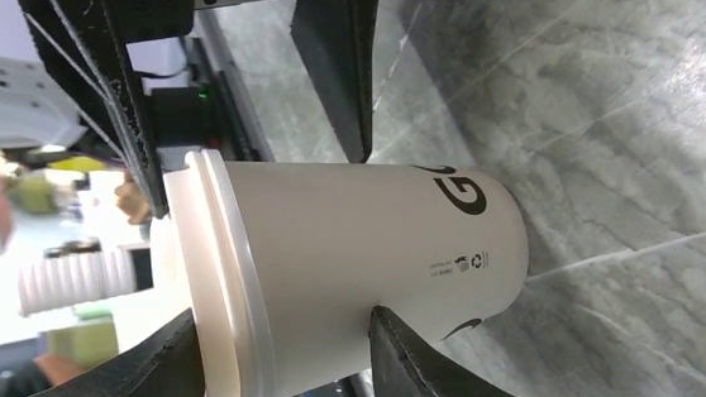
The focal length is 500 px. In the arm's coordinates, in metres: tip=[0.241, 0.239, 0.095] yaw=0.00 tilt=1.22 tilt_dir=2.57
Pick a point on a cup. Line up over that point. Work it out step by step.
Cup: pixel (291, 252)
Spot straight below the gripper: (507, 275)
Offset right in the picture ≈ 0.011 m (measured parallel to the ground, though from here the point appears left of the landing spot)
Offset up in the picture ≈ 0.025 m
Picture right, in the arm's axes = (cos(yaw), sin(yaw)) = (cos(0.00), sin(0.00)) = (1.000, 0.000)
Picture up, in the arm's axes = (-sin(yaw), cos(yaw)) = (0.000, 1.000)
Move = offset right × picture right + offset up × picture up = 0.011 × (1.000, 0.000) + 0.025 × (0.000, 1.000) = (0.011, 0.025) m
New position = tip + move = (0.241, 0.239) + (0.011, 0.025) = (0.252, 0.264) m
Length of the move = √(0.011² + 0.025²) = 0.027 m
Lined up before the move (within 0.02 m)? 0.027 ≥ 0.02, so no
